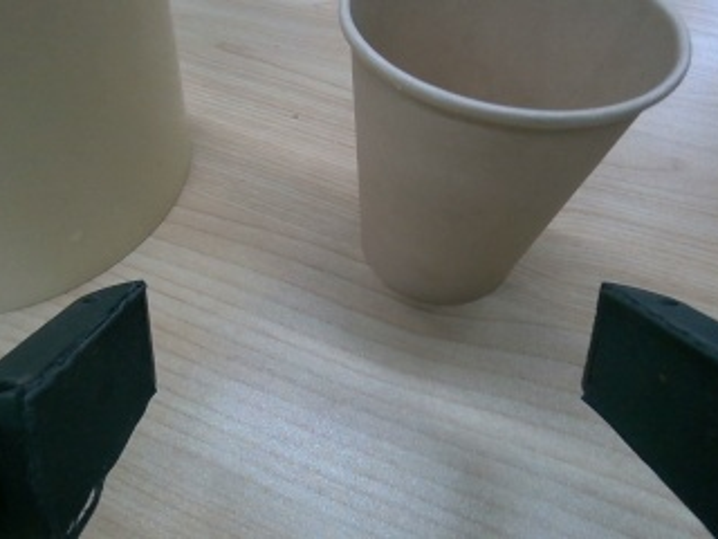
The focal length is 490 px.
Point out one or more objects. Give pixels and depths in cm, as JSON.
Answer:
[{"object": "paper cup", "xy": [505, 144], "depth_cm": 9.6}]

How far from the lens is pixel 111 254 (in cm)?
15.6

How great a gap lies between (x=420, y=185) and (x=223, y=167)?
104mm

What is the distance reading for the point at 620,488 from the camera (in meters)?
0.133

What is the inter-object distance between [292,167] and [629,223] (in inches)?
5.02

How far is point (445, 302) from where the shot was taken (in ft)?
0.518

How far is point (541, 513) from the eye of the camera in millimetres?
128

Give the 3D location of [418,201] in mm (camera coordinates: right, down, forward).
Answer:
(14, -17, 119)

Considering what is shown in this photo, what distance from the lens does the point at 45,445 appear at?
57 millimetres

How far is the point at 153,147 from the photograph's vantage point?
155 millimetres

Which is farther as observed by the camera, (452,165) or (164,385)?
(164,385)

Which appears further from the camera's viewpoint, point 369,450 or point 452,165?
point 369,450

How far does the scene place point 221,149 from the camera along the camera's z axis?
196 millimetres

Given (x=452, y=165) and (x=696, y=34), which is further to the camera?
(x=696, y=34)

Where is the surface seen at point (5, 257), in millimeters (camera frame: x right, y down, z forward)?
(-100, -4, 130)

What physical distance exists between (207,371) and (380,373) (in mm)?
51

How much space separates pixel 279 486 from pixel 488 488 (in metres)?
0.055

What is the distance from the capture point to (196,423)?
134 millimetres
